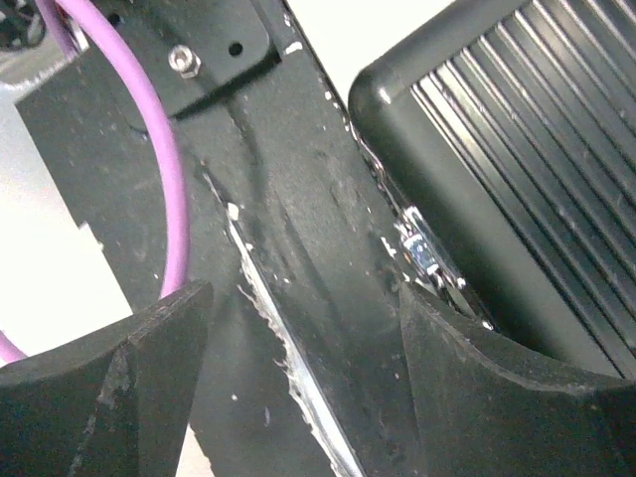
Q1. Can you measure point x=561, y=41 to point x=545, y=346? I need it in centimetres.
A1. Just about 7.5 cm.

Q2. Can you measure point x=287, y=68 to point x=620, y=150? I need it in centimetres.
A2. Just about 12.5 cm.

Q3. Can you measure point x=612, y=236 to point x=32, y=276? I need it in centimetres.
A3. Just about 21.8 cm.

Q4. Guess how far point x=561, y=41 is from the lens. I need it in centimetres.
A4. Looks like 10.4 cm.

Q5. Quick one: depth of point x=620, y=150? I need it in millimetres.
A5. Maybe 102 mm.

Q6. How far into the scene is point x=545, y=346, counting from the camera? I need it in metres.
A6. Close to 0.104 m.

